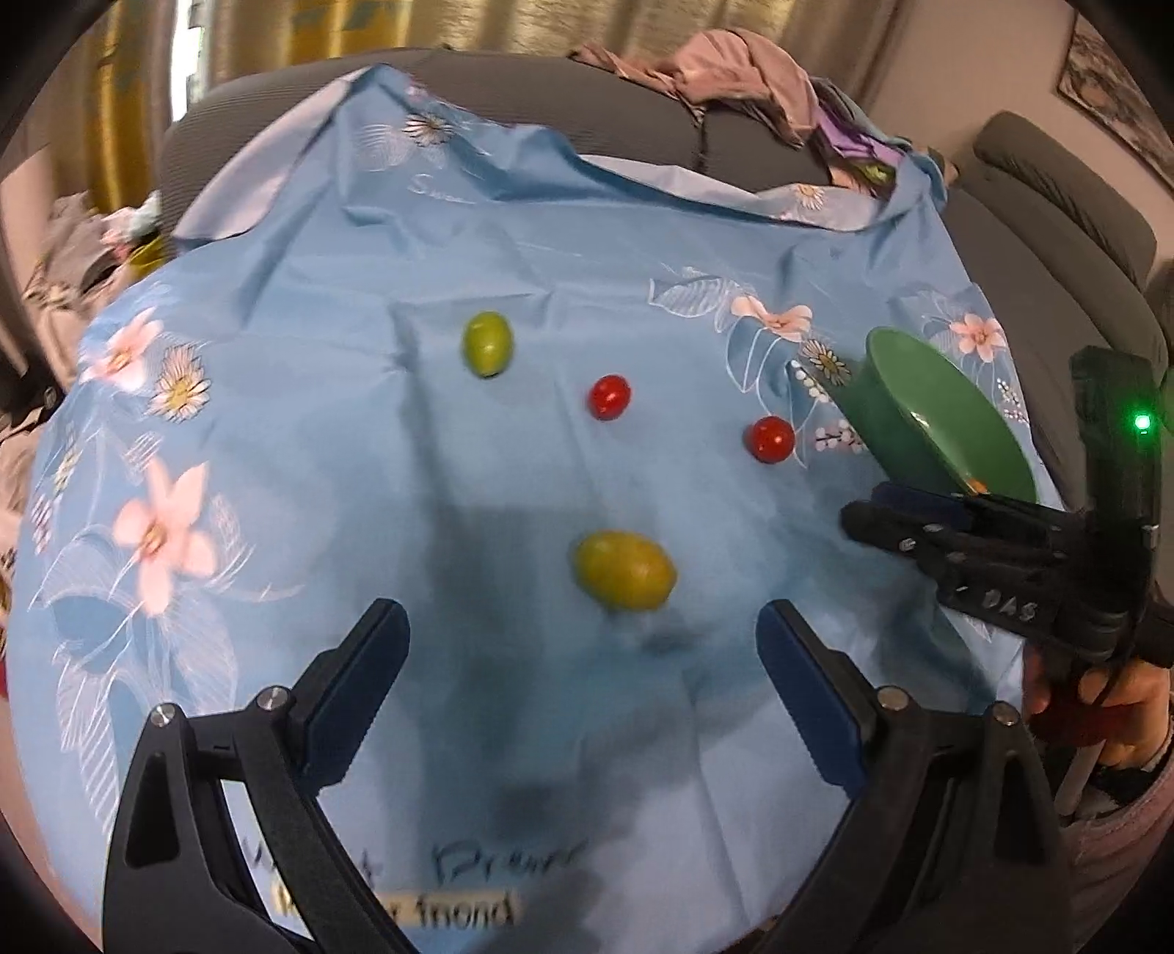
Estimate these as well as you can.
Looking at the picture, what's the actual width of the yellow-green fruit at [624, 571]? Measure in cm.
4.6 cm
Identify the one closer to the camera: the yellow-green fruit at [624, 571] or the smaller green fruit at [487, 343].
the yellow-green fruit
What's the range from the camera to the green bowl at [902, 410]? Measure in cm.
23.2 cm
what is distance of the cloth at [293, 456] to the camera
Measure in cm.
20.4 cm
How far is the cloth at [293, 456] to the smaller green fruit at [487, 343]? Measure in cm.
13.3 cm
